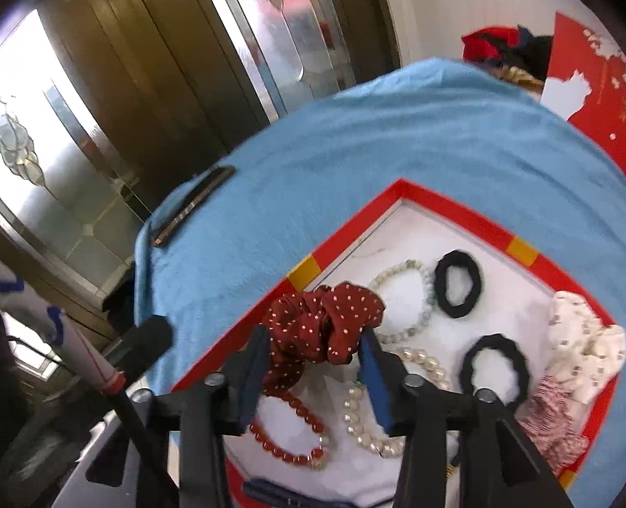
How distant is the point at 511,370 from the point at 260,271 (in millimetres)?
214

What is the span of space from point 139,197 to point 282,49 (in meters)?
0.614

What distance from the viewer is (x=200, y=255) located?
10.17 inches

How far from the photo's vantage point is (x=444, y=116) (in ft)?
0.987

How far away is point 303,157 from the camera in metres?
0.304

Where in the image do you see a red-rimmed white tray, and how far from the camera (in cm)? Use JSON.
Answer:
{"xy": [357, 219], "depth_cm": 19.7}

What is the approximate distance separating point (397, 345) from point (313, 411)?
7.0cm

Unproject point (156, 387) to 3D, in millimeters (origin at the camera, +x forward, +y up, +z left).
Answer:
(189, -131, 156)

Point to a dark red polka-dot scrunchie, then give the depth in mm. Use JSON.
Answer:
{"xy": [321, 328], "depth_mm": 116}

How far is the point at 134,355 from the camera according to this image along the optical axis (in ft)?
0.262

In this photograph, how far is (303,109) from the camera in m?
0.396

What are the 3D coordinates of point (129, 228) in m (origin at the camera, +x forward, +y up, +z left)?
(0.659, 0.090, 0.596)

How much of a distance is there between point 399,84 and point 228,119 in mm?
483

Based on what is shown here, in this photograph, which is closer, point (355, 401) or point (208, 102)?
point (355, 401)

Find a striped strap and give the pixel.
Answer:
[284,496]

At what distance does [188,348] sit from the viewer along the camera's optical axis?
19.6 cm

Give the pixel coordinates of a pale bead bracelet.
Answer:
[415,307]

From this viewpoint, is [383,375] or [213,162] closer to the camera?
[383,375]

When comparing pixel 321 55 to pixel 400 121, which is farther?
pixel 321 55

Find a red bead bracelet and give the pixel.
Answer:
[288,438]

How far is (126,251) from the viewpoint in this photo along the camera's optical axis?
69.5 centimetres

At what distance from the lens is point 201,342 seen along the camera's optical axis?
195mm

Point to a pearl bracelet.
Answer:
(370,418)
